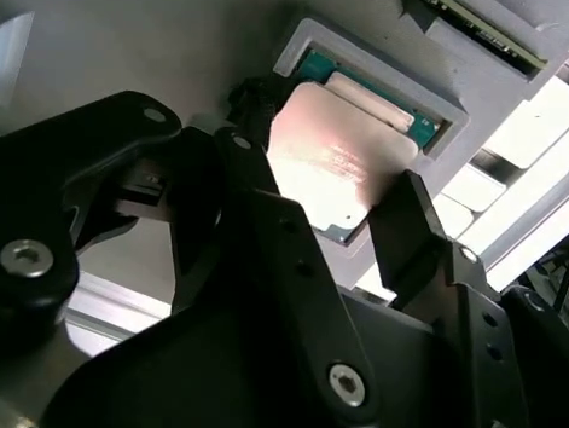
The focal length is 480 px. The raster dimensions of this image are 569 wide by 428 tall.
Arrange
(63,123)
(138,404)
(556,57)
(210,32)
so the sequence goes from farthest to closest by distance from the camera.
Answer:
(210,32), (556,57), (63,123), (138,404)

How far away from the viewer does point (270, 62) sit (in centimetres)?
14.2

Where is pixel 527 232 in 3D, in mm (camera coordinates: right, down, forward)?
(96, 7, 188)

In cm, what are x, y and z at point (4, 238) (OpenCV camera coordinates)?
(-3.9, 0.3, 6.8)

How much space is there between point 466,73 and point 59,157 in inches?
4.52

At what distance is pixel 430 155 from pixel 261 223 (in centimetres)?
7.9

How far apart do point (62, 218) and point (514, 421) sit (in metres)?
0.076

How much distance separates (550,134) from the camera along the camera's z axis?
16.1cm

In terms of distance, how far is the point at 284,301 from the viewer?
0.074m

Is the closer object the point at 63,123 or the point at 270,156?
the point at 63,123

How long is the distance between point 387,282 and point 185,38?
0.305ft

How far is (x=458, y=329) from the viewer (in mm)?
90

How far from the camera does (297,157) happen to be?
0.148m

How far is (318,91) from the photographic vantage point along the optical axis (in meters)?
0.134

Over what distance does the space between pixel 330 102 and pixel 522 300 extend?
72 millimetres

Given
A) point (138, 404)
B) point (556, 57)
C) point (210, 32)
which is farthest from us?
point (210, 32)

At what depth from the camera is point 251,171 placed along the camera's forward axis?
106 millimetres

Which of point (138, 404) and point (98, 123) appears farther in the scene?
point (98, 123)

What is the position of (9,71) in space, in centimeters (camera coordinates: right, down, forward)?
(-8.4, -4.3, 14.4)

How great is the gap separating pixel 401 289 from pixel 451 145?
0.178ft

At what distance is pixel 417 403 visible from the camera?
0.077m

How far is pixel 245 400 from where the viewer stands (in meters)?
0.067

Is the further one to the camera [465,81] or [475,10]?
[465,81]
